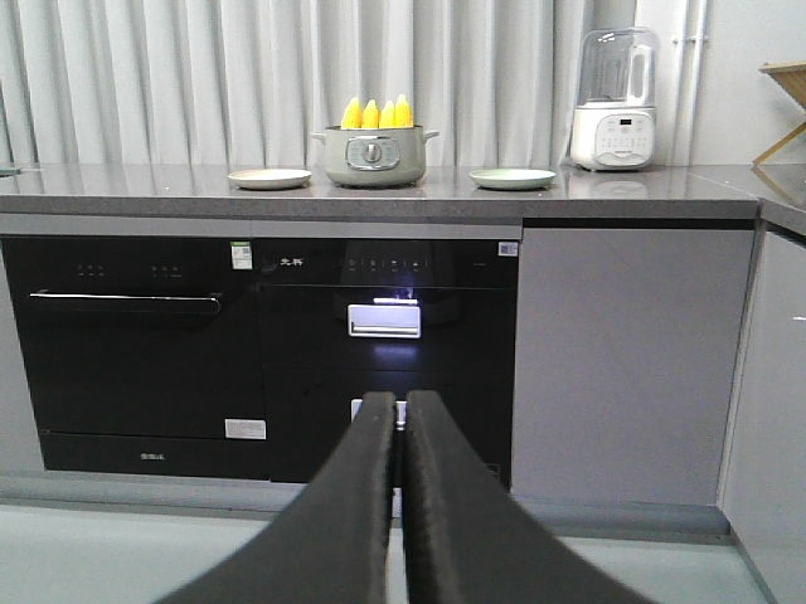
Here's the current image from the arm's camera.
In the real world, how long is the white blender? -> 36cm
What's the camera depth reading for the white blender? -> 168cm
